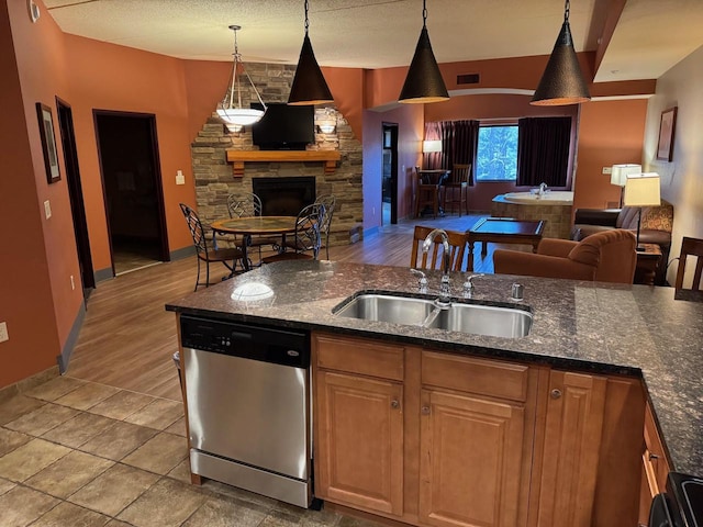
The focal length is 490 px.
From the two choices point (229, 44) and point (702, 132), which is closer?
point (702, 132)

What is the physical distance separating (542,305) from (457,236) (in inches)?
36.4

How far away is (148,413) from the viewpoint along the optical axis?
9.67 feet

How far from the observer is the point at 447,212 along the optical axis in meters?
12.4

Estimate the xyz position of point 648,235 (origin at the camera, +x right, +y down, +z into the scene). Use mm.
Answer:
(3084, -291, 5109)

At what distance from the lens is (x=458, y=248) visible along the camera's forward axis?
2924 mm

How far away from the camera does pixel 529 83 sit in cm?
675

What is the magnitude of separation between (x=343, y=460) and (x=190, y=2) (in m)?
4.00

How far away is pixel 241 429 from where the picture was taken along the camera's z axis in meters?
2.11

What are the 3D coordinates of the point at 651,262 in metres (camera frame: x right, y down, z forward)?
(2.71, 0.00, 4.44)

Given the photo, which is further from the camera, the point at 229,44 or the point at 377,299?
the point at 229,44

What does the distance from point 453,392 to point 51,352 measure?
2.95 m

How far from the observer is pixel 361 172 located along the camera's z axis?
8.04m

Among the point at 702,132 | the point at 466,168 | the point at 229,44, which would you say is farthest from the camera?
the point at 466,168

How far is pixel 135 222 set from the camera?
26.3 ft

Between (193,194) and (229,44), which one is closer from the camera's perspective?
(229,44)

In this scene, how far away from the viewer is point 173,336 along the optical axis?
4145 mm

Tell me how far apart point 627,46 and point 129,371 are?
4.94 meters

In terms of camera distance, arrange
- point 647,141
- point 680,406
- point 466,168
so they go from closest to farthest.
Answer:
point 680,406, point 647,141, point 466,168

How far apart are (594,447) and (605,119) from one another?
7034 millimetres

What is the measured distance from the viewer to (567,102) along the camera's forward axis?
7.49ft

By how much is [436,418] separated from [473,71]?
6374mm

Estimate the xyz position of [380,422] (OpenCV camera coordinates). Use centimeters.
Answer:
(11, 60, 186)
